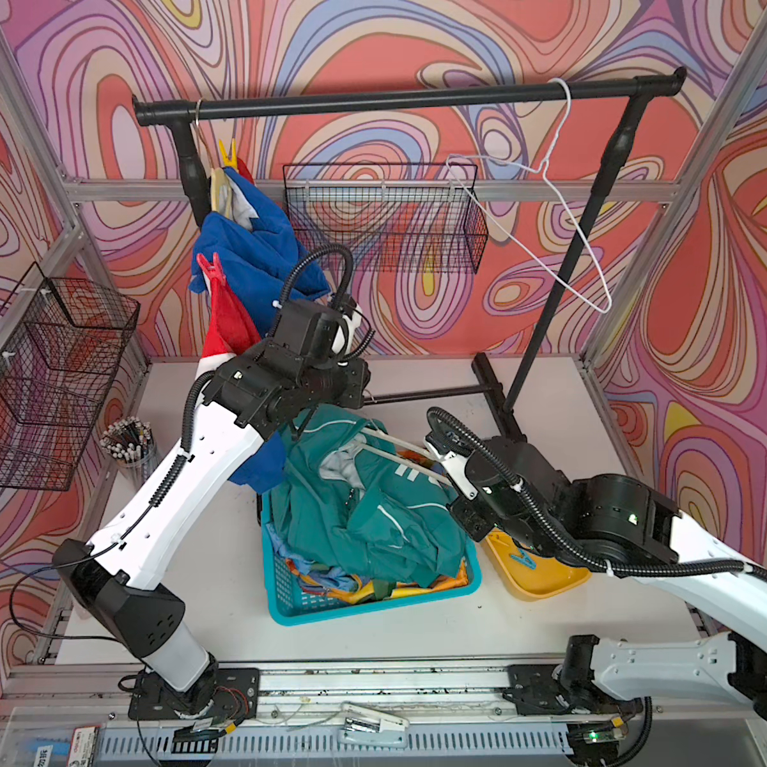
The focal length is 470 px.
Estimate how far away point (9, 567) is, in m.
0.787
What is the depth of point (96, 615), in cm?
46.8
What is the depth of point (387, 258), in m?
1.062
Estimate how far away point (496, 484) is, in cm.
43.6
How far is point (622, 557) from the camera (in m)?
0.397
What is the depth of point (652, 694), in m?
0.584
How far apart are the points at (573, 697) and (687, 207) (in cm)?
90.7
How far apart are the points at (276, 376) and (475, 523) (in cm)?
29.7
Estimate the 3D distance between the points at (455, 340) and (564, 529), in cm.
84.1
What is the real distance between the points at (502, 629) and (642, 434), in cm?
56.2
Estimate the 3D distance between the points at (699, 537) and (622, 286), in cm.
82.7
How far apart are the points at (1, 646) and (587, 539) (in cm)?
89.0
